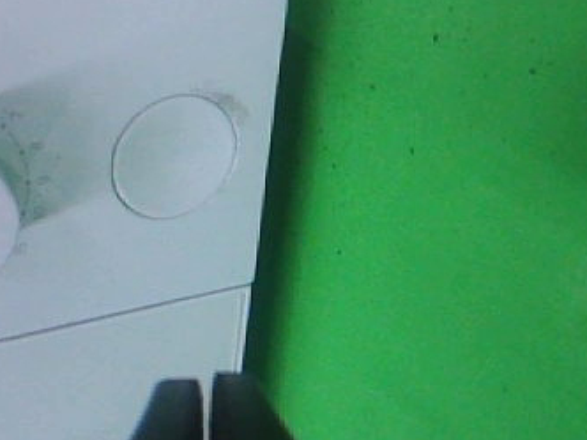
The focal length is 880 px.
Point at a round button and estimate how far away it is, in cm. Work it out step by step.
Location: (175, 154)
Edges: (126, 204), (220, 110)
Span in the image = √((220 − 126)² + (204 − 110)²) = 133 px
Actual span ≈ 3.4 cm
Distance = focal length × actual span ÷ span in the image = 880 × 3.4 ÷ 133 = 22.5 cm
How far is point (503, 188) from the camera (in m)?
0.185
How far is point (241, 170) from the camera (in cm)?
23.5
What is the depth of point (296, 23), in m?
0.248
